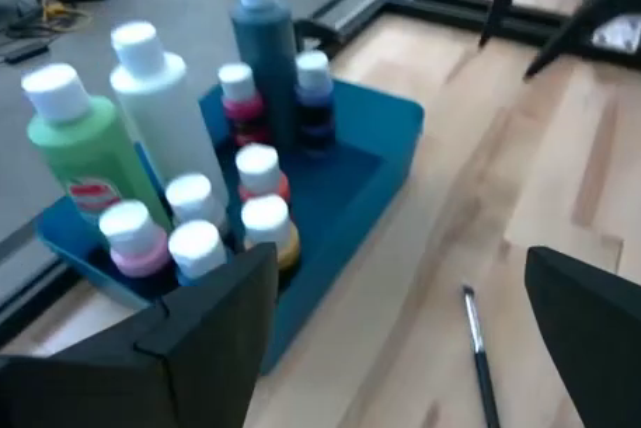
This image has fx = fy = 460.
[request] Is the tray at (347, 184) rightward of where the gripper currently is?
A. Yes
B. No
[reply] B
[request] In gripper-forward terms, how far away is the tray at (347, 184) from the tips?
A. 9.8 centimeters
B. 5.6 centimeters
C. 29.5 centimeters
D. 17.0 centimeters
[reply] C
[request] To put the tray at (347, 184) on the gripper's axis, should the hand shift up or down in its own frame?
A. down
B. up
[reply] A
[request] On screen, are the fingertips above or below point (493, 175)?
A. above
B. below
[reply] B
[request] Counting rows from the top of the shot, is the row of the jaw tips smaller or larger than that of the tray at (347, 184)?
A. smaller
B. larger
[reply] B
